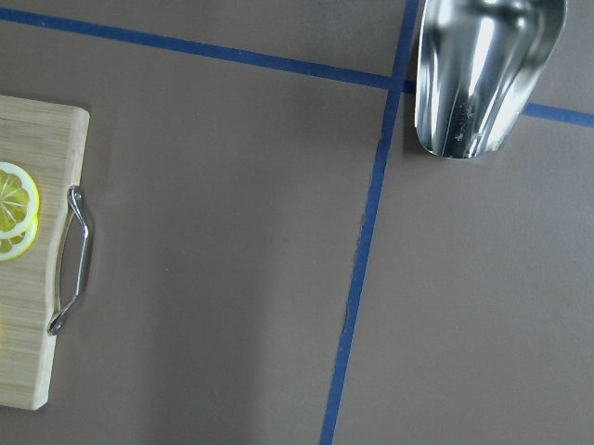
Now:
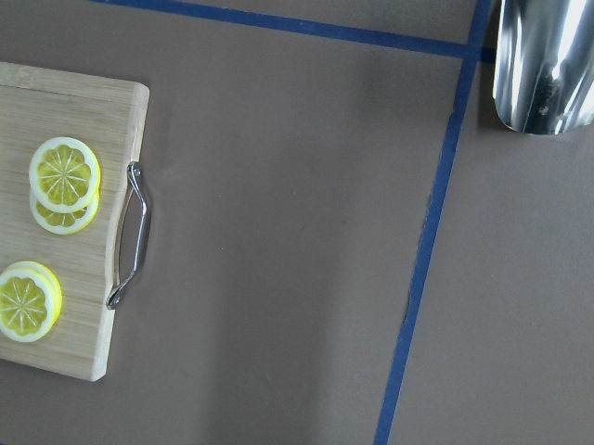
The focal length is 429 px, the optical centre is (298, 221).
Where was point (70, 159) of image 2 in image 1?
[6, 184]
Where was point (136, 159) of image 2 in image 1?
[77, 183]
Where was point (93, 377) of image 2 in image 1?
[34, 406]
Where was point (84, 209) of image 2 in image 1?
[22, 234]
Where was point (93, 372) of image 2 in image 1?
[34, 400]
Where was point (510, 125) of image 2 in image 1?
[430, 150]
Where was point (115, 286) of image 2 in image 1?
[56, 312]
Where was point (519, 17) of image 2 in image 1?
[435, 52]
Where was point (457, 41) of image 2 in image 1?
[382, 74]
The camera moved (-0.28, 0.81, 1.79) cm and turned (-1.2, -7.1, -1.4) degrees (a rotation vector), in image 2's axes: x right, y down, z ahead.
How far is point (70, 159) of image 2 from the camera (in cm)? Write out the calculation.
Same point in image 1: (6, 184)
Lens distortion: small
Without the rotation = (6, 184) rotated by (1.2, 7.1, 1.4) degrees = (79, 172)
Disparity in y = 172 - 159 = 13 px
Pixels from centre = 172 - 221 = -49 px
Depth = (focal length · move down - pixels from centre · move ahead) / disparity = (429 · 0.81 - (-49) · 1.79) / 13 = (347.49 - (-87.71)) / 13 = 435.2 / 13 = 33.5 cm
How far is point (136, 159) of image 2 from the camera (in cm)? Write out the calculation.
Same point in image 1: (77, 183)
Lens distortion: small
Without the rotation = (77, 183) rotated by (1.2, 7.1, 1.4) degrees = (141, 172)
Disparity in y = 172 - 159 = 13 px
Pixels from centre = 172 - 221 = -49 px
Depth = (focal length · move down - pixels from centre · move ahead) / disparity = (429 · 0.81 - (-49) · 1.79) / 13 = (347.49 - (-87.71)) / 13 = 435.2 / 13 = 33.5 cm
